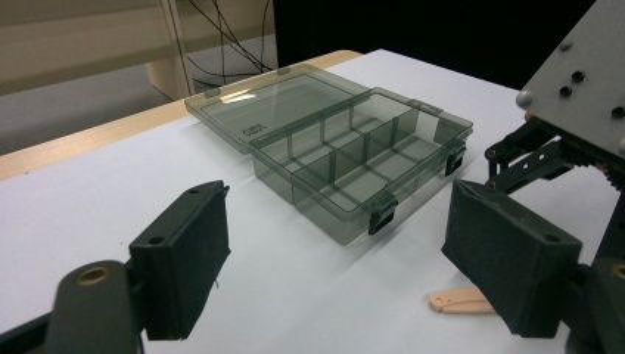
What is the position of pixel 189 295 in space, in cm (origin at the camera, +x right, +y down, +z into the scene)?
(-2.8, 2.7, 7.2)

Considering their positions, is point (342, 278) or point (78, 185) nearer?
point (342, 278)

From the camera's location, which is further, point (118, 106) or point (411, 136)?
point (118, 106)

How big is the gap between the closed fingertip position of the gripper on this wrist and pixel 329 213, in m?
0.135

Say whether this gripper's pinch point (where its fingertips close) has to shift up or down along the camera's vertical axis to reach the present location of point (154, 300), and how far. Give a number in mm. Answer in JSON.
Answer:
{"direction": "down", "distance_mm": 20}

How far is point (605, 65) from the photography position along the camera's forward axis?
127 mm

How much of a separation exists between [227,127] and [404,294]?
10.95 inches

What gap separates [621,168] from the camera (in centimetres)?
16.1

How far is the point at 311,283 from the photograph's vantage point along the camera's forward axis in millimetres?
230

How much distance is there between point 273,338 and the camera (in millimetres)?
199

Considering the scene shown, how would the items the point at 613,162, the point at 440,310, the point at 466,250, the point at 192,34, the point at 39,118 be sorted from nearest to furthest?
the point at 466,250 < the point at 613,162 < the point at 440,310 < the point at 192,34 < the point at 39,118

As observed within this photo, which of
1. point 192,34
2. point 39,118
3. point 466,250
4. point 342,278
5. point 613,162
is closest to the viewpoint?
point 466,250

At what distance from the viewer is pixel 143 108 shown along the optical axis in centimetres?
174.0

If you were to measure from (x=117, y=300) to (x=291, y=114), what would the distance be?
1.271 ft

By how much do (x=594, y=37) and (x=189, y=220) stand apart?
16.9cm

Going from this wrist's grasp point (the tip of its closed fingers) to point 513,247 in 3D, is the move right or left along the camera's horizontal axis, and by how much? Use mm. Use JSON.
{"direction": "right", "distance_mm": 36}

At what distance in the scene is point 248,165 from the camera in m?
0.341

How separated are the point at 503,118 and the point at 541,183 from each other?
0.140 meters

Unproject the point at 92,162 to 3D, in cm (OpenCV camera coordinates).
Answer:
(-23.4, -1.4, 33.8)

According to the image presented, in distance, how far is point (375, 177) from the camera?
32.3cm

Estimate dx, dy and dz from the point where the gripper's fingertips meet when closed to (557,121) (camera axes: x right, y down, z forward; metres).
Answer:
(0.097, -0.030, 0.025)

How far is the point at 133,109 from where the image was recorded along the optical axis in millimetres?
1728

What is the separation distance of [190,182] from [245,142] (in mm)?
67

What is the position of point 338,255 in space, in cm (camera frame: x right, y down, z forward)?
(2.2, 6.3, 25.0)

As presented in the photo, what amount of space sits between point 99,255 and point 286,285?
0.148 metres

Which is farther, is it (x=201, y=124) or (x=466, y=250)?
(x=201, y=124)

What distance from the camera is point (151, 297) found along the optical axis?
0.221 feet
